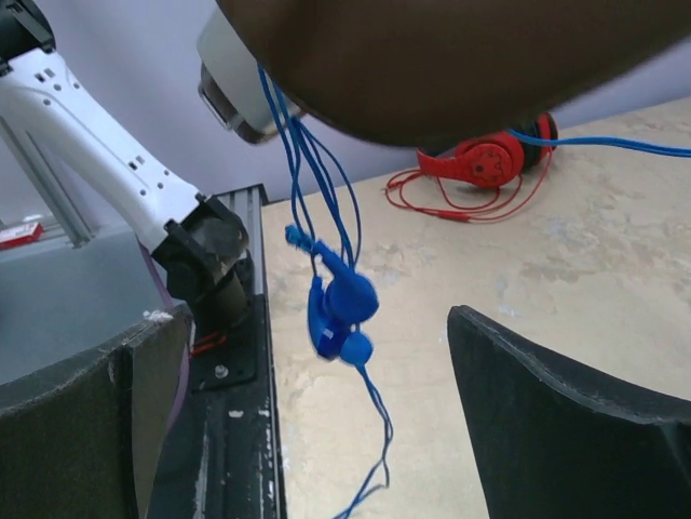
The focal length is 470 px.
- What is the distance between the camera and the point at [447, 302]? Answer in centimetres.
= 51.6
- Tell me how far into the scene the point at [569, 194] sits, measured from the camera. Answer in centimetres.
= 62.1
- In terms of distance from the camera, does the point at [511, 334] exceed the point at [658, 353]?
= No.
